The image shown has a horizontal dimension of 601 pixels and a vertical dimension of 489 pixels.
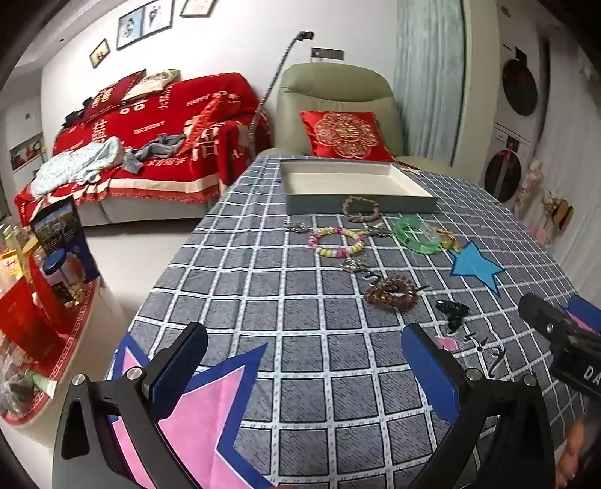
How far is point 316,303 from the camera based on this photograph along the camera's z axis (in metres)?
0.227

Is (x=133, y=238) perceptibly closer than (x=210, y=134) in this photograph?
No

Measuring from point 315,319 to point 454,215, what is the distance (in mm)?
389

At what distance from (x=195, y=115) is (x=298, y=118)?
0.786 m

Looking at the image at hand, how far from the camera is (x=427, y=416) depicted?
0.131m

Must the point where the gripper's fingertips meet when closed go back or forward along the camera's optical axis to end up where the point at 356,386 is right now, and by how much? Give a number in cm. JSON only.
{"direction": "forward", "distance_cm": 2.8}

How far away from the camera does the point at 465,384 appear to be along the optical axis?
56 mm

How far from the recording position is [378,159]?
0.992 m

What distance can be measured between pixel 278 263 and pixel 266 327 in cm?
9.1

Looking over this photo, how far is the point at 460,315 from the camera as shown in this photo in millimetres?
196

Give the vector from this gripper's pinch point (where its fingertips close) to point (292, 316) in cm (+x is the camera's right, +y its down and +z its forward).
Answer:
(-1.0, 2.2, 8.4)

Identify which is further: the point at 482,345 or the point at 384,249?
the point at 384,249

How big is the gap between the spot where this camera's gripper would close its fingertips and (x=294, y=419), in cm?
8.3

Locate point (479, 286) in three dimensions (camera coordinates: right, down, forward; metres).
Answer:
(0.239, 0.039, 0.246)

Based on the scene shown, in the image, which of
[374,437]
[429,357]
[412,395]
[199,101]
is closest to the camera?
[429,357]

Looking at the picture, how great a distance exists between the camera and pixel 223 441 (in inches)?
4.70

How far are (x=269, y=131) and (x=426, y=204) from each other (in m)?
1.459

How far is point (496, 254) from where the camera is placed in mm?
305

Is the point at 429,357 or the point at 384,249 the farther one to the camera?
the point at 384,249

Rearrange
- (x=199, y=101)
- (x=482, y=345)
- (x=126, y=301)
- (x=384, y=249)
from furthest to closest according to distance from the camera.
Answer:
(x=199, y=101), (x=126, y=301), (x=384, y=249), (x=482, y=345)

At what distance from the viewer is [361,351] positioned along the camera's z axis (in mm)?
184

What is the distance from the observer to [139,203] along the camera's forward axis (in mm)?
1051

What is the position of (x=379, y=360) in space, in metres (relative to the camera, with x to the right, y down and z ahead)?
(0.065, 0.088, 0.177)

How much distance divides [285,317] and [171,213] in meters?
1.197

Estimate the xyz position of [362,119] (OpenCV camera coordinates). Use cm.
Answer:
(31.7, -73.3, 105.4)

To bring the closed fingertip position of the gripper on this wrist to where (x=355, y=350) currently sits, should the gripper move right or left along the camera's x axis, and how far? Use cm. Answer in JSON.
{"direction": "right", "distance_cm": 4.5}

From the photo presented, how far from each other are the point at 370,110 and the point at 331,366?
140.9 cm
